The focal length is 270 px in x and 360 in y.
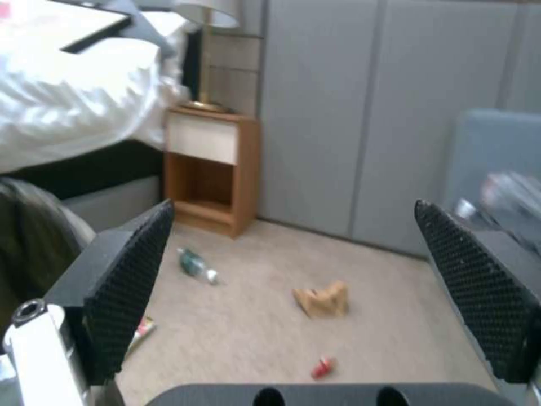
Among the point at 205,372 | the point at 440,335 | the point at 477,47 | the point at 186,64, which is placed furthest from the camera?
the point at 186,64

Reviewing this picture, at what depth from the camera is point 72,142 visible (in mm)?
842

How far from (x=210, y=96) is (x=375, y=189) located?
1.009 m

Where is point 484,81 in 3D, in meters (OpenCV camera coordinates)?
(0.962, -0.408, 1.210)

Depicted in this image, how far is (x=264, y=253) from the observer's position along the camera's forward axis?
128.7 cm

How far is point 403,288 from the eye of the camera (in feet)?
3.782

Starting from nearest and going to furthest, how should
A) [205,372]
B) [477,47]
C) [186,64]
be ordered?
[205,372] → [477,47] → [186,64]

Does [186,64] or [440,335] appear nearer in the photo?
[440,335]

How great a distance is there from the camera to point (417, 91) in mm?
1298

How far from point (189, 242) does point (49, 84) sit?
687 mm

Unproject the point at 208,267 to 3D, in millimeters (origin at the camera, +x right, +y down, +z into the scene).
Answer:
(-235, 184, 1035)

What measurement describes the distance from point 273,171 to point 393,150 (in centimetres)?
65.1

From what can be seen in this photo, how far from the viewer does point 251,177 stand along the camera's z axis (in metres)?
1.483

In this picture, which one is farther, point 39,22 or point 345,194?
point 345,194

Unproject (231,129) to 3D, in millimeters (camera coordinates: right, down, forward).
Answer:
(-179, -250, 1254)

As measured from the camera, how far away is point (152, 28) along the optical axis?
1248mm

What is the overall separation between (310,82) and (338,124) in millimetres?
225

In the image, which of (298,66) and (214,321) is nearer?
(214,321)

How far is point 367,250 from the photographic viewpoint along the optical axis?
149.3cm

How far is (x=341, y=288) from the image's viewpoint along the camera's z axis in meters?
0.956

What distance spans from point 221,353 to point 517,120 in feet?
4.245

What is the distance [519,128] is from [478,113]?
0.147m

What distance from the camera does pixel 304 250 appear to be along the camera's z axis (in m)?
1.379
